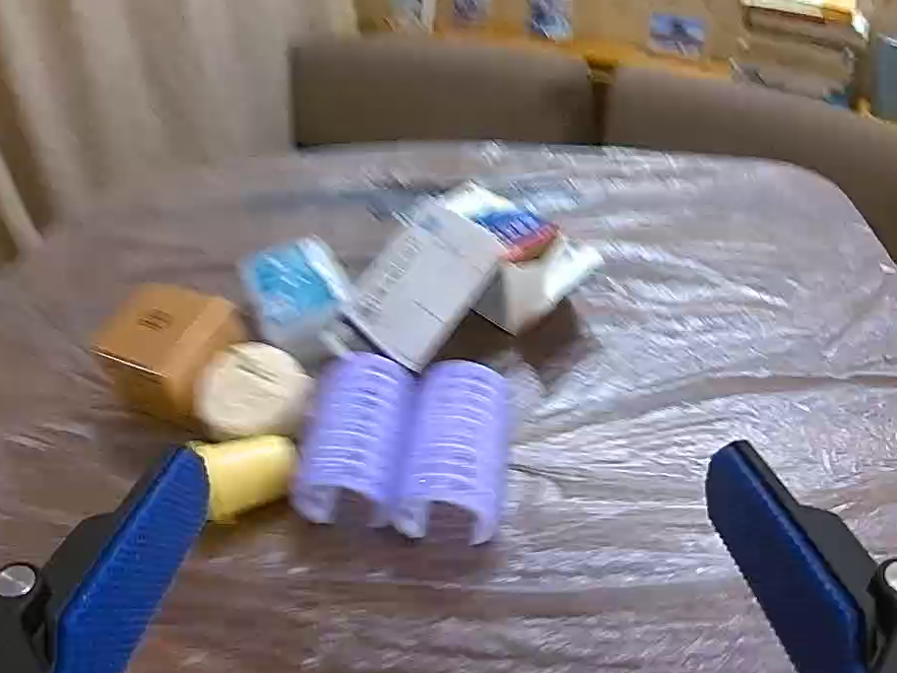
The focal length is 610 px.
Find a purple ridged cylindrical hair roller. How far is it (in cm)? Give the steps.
Location: (456, 450)
Edge pixels: (407, 443), (506, 462)
Size in the image = sqrt((506 - 407)^2 + (462 - 443)^2) = 101 px
True size: about 4.0 cm
Depth = focal length * true size / size in the image = 610 * 4.0 / 101 = 24.2 cm
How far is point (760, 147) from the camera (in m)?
0.949
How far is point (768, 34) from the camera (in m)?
0.974
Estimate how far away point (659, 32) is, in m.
1.211
